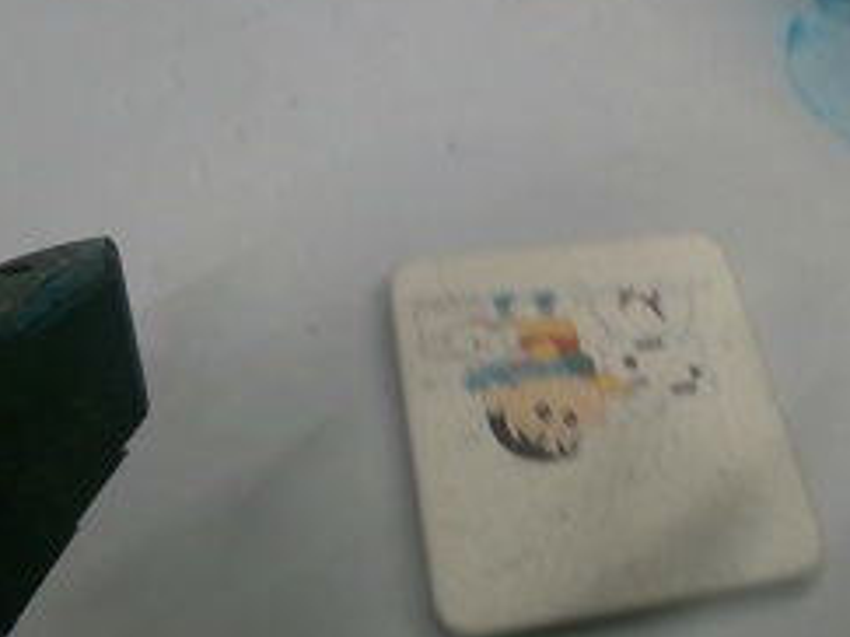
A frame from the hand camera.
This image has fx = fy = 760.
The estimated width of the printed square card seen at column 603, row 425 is 59 mm.
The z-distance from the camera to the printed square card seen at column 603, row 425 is 121 mm.
